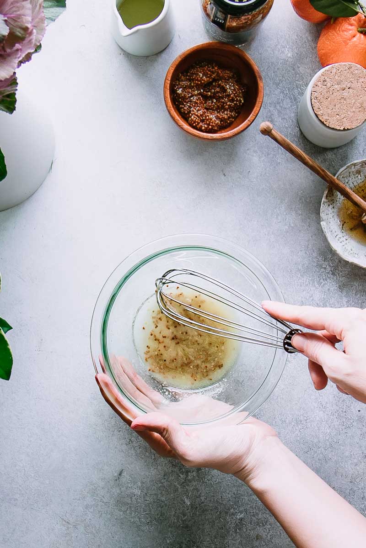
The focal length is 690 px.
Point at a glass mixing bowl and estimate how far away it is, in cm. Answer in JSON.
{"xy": [131, 319], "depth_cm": 73.1}
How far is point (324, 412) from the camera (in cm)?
76.1
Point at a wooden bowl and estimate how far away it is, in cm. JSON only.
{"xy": [225, 61], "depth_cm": 74.4}
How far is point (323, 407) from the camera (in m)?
0.76
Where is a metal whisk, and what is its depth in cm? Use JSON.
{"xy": [217, 321], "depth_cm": 65.6}
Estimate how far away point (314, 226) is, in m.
0.77
